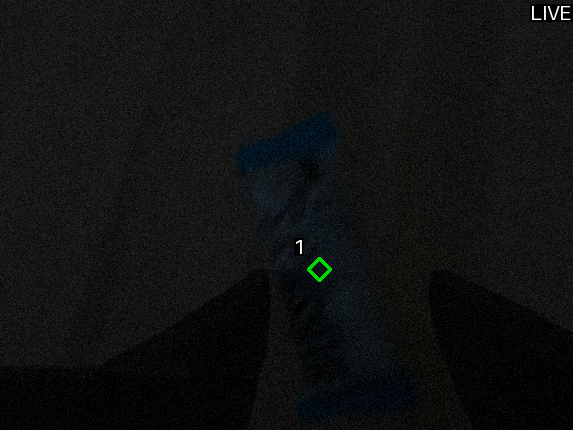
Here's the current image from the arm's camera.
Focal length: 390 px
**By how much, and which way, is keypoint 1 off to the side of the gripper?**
0.9 centimeters to the left.

